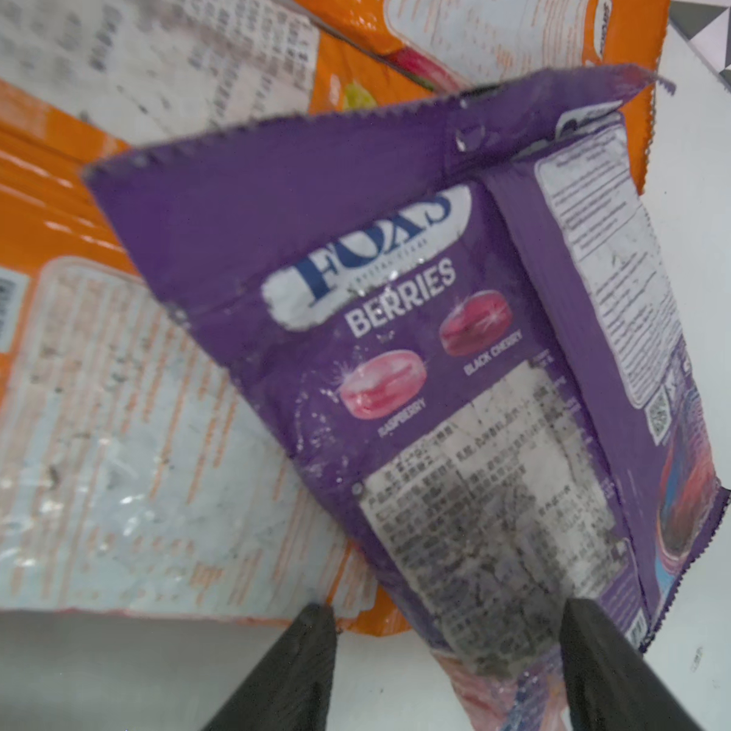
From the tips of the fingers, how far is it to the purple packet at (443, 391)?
Around 50 millimetres to the purple packet at (443, 391).
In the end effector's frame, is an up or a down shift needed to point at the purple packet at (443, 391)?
Move the gripper up.
